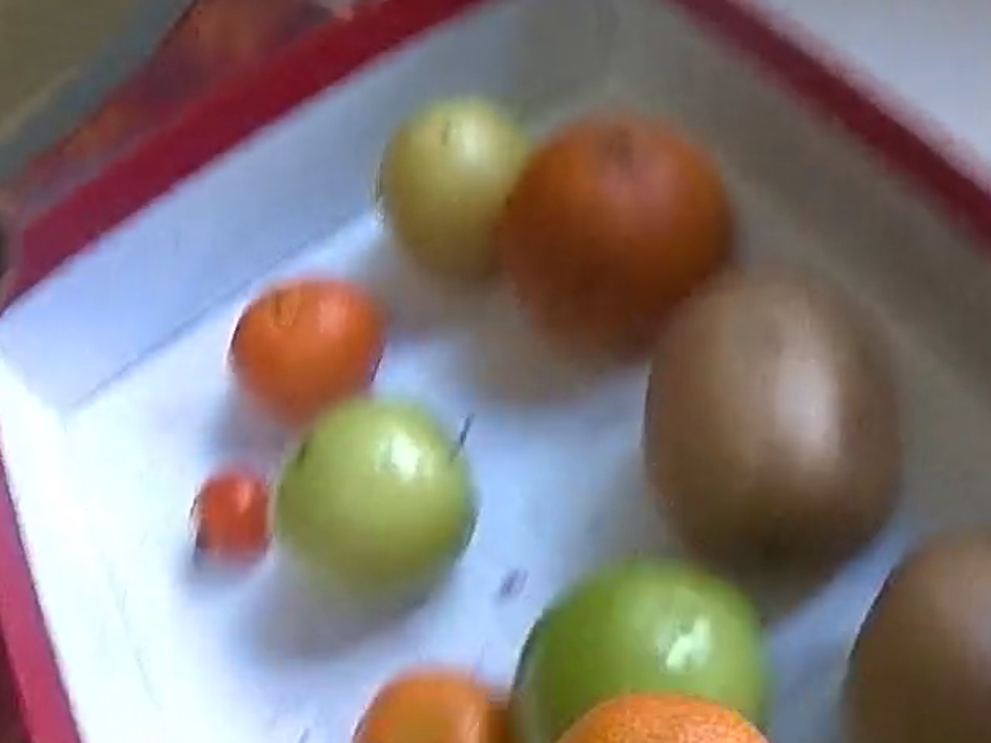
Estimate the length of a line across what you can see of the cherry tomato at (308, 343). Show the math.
True size ≈ 4.3 cm
Edge pixels: (238, 383), (380, 304)
Size in the image = sqrt((380 - 238)^2 + (383 - 304)^2) = 162 px
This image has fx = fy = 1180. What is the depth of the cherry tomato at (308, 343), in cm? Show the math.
Depth = focal length * true size / size in the image = 1180 * 4.3 / 162 = 31.3 cm
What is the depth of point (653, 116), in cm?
34.8
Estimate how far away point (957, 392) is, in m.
0.278
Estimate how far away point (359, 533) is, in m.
0.252
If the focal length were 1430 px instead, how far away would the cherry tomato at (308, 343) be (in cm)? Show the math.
Depth = focal length * true size / size in the image = 1430 * 4.3 / 162 = 38.0 cm
